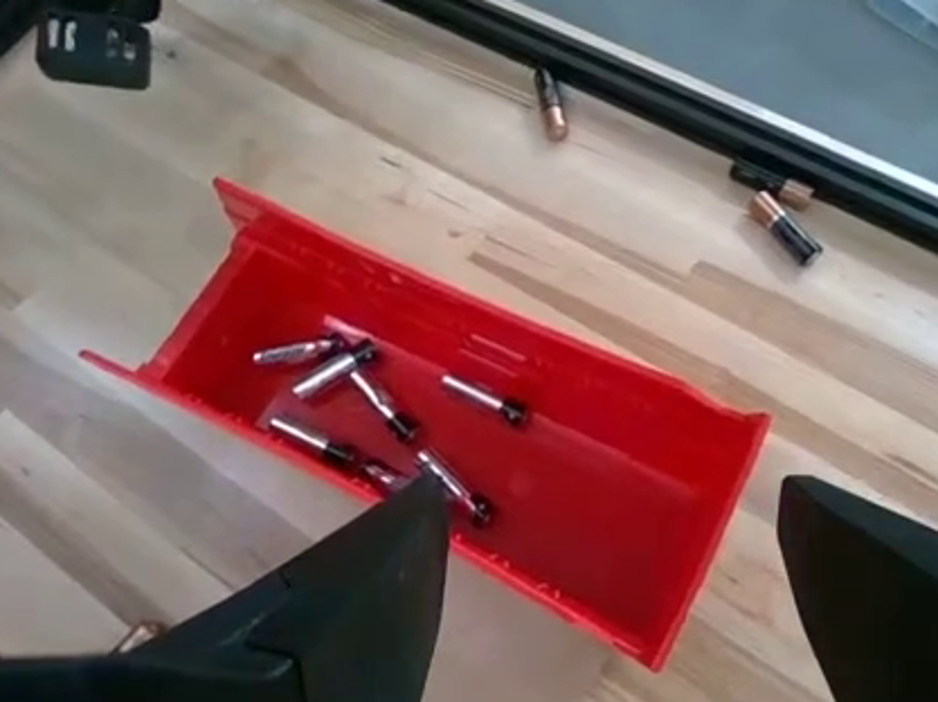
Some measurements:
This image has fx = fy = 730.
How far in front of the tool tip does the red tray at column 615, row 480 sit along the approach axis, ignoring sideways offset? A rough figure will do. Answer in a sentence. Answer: The forward distance from the fingertips along the gripper's axis to the red tray is 24 cm.
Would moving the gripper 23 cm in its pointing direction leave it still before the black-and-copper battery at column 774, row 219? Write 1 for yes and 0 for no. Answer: 1
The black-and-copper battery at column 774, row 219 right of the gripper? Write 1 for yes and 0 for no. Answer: 1
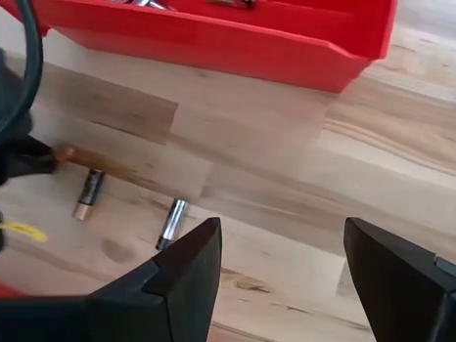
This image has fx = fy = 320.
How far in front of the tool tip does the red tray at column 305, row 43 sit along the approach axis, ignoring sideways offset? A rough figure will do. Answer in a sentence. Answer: The forward distance from the fingertips along the gripper's axis to the red tray at column 305, row 43 is 12 cm.
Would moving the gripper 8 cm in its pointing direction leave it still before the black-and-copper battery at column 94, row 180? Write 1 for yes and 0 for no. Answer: 1
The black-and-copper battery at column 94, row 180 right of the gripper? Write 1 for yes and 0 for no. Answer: 0
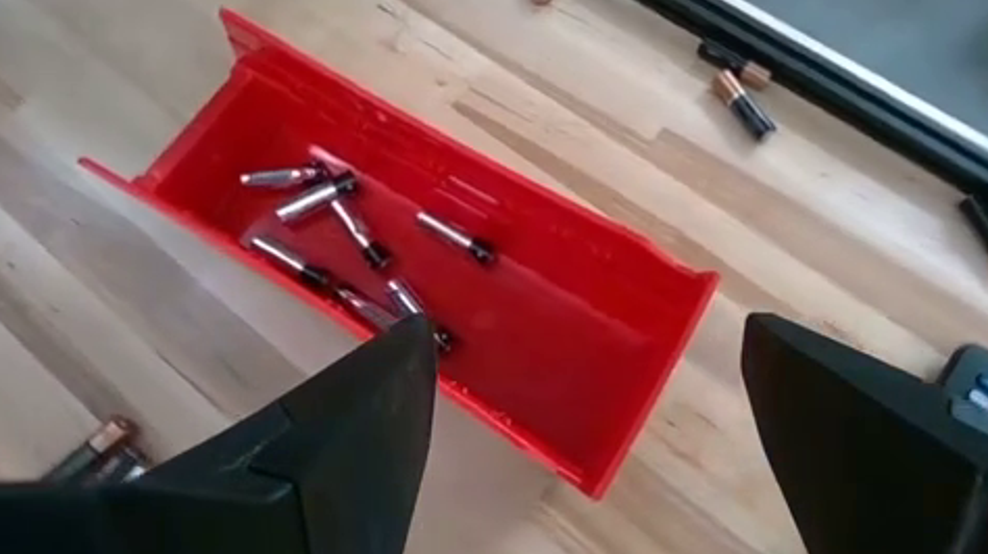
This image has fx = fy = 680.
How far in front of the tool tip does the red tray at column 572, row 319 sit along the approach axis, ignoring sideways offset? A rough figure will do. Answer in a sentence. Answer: The forward distance from the fingertips along the gripper's axis to the red tray is 24 cm.
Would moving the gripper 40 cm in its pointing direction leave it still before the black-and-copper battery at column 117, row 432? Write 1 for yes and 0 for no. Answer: 0
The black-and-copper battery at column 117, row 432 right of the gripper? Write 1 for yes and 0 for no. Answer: 0
